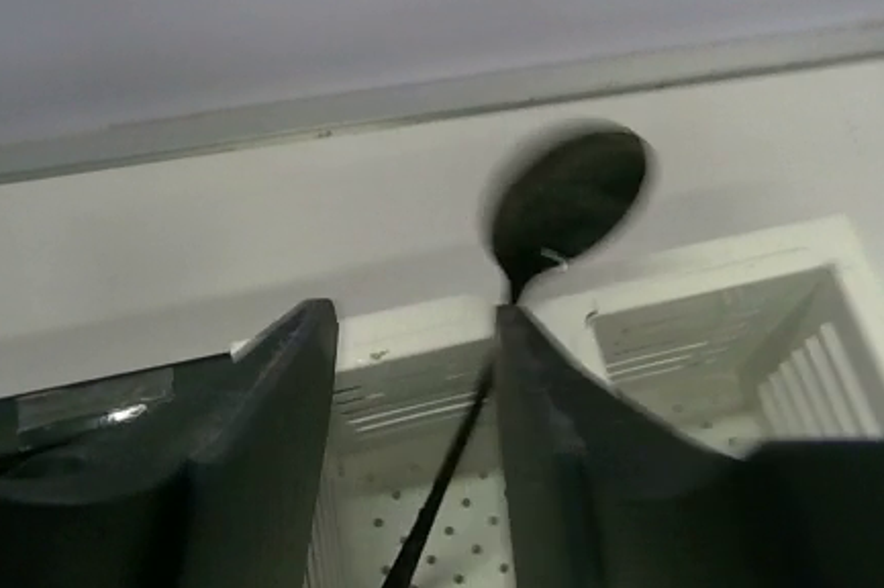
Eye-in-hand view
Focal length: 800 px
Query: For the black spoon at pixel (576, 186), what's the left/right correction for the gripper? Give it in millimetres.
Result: Right by 36 millimetres
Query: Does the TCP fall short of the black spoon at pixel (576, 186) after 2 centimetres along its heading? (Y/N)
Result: Y
